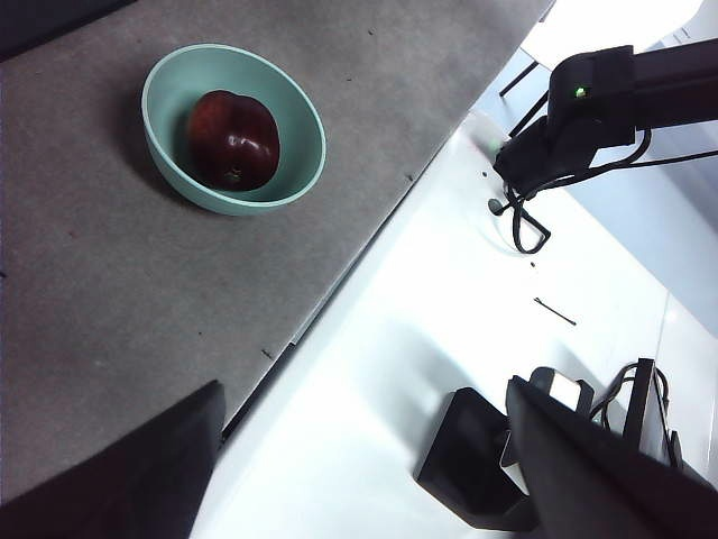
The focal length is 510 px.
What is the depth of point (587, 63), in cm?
41.9
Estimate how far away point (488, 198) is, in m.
0.516
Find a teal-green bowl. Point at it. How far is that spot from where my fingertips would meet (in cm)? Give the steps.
Where the fingertips would meet: at (371, 392), depth ≈ 12.3 cm
Teal-green bowl: at (195, 70), depth ≈ 36.1 cm
Forward = object depth - fingertip depth = 36.1 - 12.3 = 23.8 cm
Right of the fingertips ≈ -12.2 cm
Down from the fingertips ≈ -17.1 cm
Distance = √(forward² + right² + down²) = √(23.8² + (-12.2)² + (-17.1)²) = 31.7 cm
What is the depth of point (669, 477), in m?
0.077
